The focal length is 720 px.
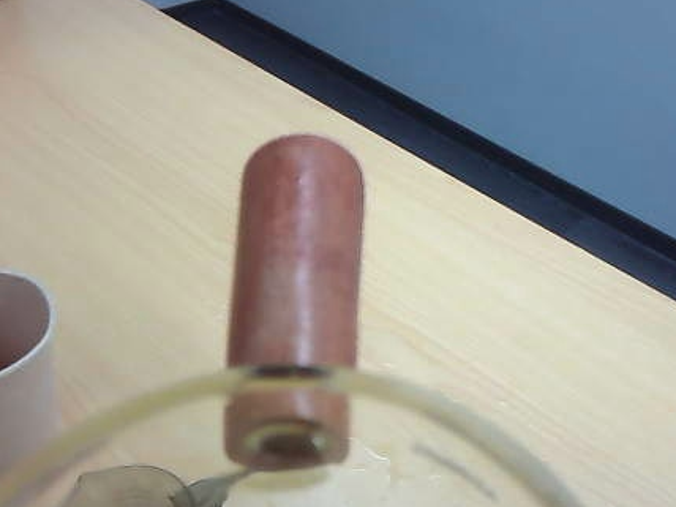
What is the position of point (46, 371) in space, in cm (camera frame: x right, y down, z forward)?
(-12.9, 5.3, 33.4)

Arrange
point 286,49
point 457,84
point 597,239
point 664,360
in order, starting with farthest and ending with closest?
point 286,49
point 457,84
point 597,239
point 664,360

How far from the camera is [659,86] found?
1.500 m

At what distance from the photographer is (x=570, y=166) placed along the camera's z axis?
177.4cm

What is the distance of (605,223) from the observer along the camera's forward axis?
177.1 centimetres

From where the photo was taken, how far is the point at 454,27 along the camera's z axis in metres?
1.841

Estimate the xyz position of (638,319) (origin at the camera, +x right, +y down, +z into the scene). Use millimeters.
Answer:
(210, 46, 488)

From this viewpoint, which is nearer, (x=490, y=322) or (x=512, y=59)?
(x=490, y=322)

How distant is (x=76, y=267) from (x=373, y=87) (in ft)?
5.808

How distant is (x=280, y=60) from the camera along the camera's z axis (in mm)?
2346

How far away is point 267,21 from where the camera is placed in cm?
237.5

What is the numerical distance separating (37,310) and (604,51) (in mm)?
1489

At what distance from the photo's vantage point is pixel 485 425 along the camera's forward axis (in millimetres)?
403

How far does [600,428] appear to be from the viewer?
1.364 ft

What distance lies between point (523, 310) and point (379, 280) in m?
0.102

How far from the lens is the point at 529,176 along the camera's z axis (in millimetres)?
1879

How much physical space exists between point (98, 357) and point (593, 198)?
1557 millimetres

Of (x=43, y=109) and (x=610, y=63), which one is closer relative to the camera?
(x=43, y=109)

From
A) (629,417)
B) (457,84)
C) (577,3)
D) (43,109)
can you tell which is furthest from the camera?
(457,84)

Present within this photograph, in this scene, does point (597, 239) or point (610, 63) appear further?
point (597, 239)

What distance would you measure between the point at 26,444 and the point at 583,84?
1.549 meters

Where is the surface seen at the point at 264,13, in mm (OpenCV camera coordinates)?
(-237, -782, 2380)

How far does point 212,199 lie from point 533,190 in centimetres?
147.3
